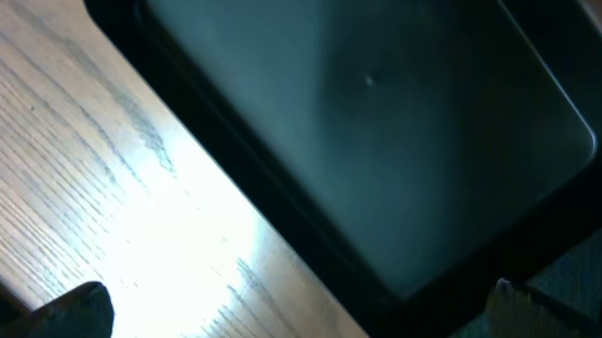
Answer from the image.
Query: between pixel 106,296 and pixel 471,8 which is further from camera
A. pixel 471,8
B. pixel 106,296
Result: A. pixel 471,8
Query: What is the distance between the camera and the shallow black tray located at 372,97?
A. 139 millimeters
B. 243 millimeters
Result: B. 243 millimeters
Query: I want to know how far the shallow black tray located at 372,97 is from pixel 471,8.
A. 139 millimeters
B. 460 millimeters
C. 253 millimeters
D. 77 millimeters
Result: D. 77 millimeters
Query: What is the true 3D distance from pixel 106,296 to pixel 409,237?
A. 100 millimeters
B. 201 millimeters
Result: B. 201 millimeters
